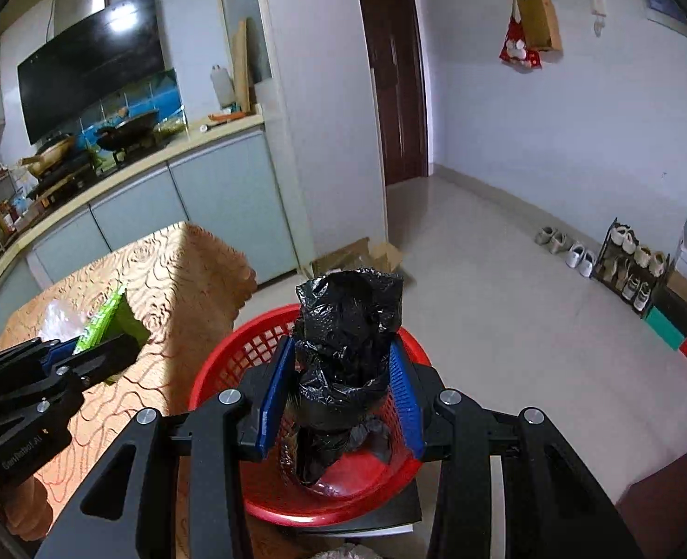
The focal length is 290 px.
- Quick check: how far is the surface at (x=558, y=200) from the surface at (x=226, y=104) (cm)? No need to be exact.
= 196
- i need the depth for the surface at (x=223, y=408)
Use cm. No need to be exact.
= 7
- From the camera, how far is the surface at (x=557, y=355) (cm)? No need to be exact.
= 85
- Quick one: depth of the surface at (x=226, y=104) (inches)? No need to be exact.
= 47
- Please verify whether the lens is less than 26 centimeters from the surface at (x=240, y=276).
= No.
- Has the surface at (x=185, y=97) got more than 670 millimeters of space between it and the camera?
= Yes.
